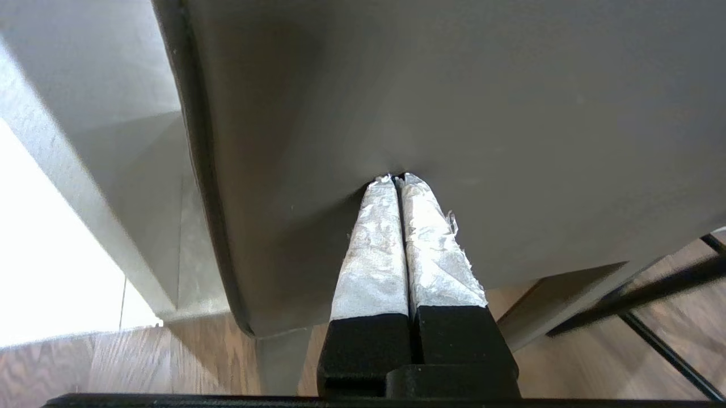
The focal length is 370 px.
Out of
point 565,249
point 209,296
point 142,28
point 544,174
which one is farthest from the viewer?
point 209,296

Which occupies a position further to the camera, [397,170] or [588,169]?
[588,169]

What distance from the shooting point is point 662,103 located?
0.171 meters

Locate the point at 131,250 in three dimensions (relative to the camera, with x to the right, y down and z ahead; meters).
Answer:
(-0.337, 0.059, 0.532)

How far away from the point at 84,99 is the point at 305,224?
366 millimetres

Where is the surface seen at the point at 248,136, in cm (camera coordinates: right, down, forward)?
(-3.9, -2.5, 12.4)

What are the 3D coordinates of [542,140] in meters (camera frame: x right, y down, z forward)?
(0.081, -0.031, 0.167)

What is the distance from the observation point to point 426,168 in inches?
6.16

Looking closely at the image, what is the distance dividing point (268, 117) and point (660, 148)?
208mm

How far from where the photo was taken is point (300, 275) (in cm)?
19.8

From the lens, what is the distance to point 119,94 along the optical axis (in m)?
0.487

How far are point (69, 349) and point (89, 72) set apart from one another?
53.1 centimetres

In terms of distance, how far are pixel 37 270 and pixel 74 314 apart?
5.10 inches

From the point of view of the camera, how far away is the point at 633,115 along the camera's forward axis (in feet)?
0.564

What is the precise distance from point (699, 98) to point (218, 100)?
21.4cm

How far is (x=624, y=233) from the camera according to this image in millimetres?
277

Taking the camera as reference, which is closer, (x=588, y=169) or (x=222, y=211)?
(x=222, y=211)

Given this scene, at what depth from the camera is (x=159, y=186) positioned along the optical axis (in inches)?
26.43

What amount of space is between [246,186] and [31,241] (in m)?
0.891

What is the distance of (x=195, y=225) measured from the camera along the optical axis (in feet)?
2.790

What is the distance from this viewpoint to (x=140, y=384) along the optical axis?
2.125ft

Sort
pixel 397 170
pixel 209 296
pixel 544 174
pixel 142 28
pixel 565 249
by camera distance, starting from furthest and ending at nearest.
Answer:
pixel 209 296, pixel 142 28, pixel 565 249, pixel 544 174, pixel 397 170

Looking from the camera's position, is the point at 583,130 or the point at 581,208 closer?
the point at 583,130
